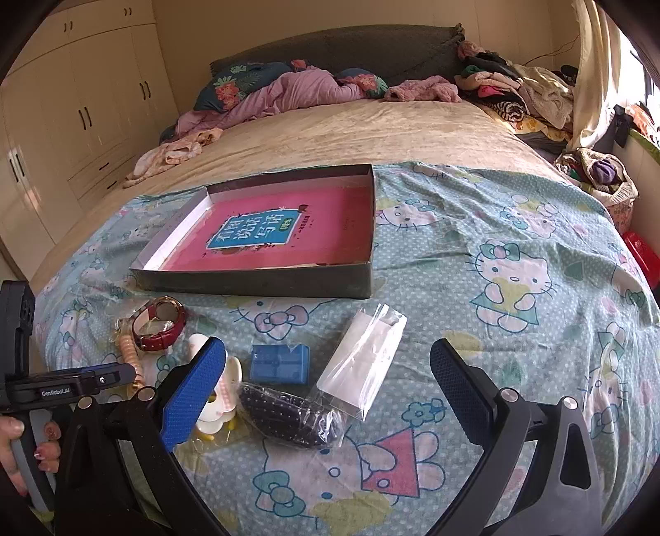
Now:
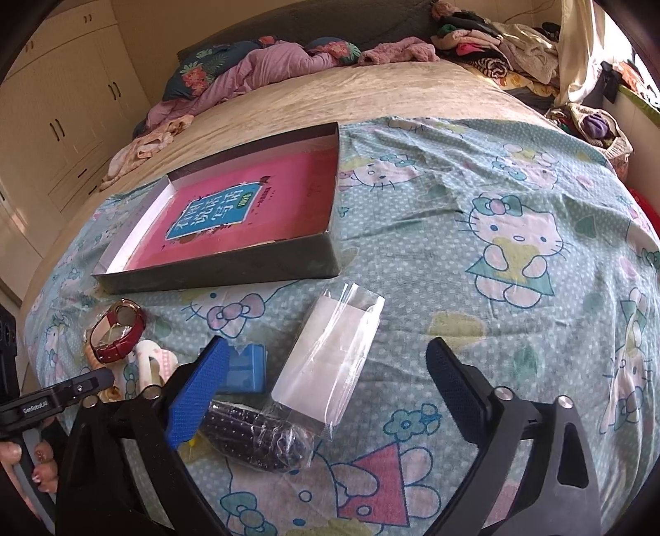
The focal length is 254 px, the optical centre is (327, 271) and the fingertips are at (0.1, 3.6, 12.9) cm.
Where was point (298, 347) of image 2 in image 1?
[340, 349]
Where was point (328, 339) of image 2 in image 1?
[364, 344]
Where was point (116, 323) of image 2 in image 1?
[155, 317]
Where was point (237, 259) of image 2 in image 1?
[283, 276]
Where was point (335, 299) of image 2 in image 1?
[370, 315]
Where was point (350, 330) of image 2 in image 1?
[380, 339]
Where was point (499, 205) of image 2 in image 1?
[501, 251]
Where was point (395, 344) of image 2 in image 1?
[414, 352]
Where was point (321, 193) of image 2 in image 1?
[356, 228]
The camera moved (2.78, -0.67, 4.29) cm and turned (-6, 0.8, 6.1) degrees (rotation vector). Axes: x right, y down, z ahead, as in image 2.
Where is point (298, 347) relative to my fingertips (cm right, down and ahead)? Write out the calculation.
Match in image 1: (340, 349)
Lens distortion: small
Corrected for the turn = (340, 349) rotated by (6, -0.8, -6.1) degrees = (343, 319)
Disparity in x = 343 − 298 = 45 px
Pixels from centre = 343 − 327 = 16 px
Depth = (focal length × move right − pixels from centre × move ahead) / disparity = (254 × 2.78 − 16 × 4.29) / 45 = (706.12 − 68.64) / 45 = 637.48 / 45 = 14.2 cm
Right of the camera ≈ -1.7 cm
Down from the camera ≈ 4.4 cm
From the fingertips = (right, down, depth) − fingertips = (-1.7, 4.4, 14.2) − (0.1, 3.6, 12.9) = (-1.8, 0.8, 1.3) cm
If I closed now, would that point be between the fingertips? maybe
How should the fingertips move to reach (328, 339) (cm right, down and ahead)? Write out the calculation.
Match in image 1: (364, 344)
Lens distortion: small
Corrected for the turn = (364, 344) rotated by (6, -0.8, -6.1) degrees = (366, 312)
Disparity in x = 366 − 328 = 38 px
Pixels from centre = 366 − 327 = 39 px
Depth = (focal length × move right − pixels from centre × move ahead) / disparity = (254 × 2.78 − 39 × 4.29) / 38 = (706.12 − 167.31) / 38 = 538.81 / 38 = 14.2 cm
Right of the camera = (x − centre x) × depth / focal length = (328 − 327) × 14.2 / 254 = 0.1 cm
Down from the camera = (y − centre y) × depth / focal length = (339 − 271) × 14.2 / 254 = 3.8 cm
From the fingertips = (right, down, depth) − fingertips = (0.1, 3.8, 14.2) − (0.1, 3.6, 12.9) = (0.0, 0.2, 1.3) cm
If I closed now, would that point be between the fingertips? maybe
